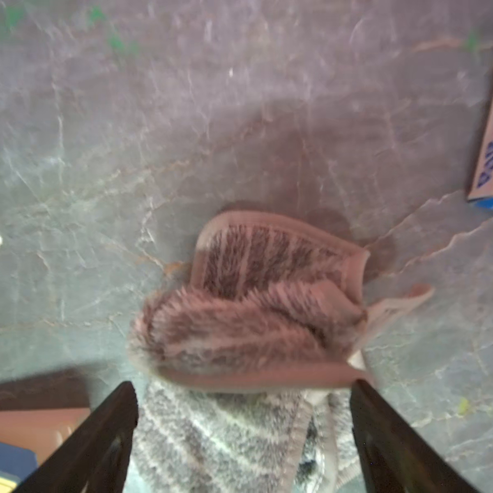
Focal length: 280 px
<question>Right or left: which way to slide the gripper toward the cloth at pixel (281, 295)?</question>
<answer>Right!</answer>
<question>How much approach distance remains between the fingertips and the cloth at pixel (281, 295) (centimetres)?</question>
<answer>Close to 2.8 cm.</answer>
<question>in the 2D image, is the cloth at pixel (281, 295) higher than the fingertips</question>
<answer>Yes.</answer>
